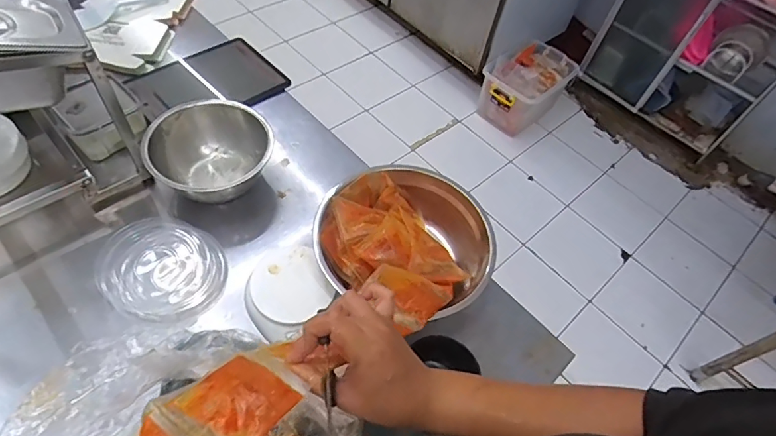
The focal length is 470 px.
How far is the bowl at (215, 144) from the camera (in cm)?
69.1
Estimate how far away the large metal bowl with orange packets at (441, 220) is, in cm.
63.4
